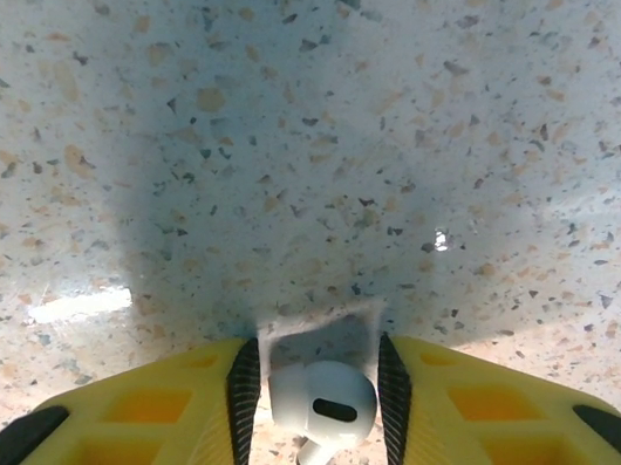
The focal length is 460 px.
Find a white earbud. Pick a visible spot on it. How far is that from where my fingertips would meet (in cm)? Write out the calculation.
Where the fingertips would meet: pixel (316, 358), depth ≈ 9.3 cm
White earbud: pixel (322, 399), depth ≈ 8.5 cm
Ahead = object depth - fingertip depth = 8.5 - 9.3 = -0.8 cm
Right of the fingertips ≈ 0.1 cm
Down from the fingertips ≈ 0.5 cm
Distance = √(ahead² + right² + down²) = √((-0.8)² + 0.1² + 0.5²) = 0.9 cm
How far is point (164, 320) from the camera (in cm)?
8.7
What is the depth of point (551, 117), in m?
0.081
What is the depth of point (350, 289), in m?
0.089
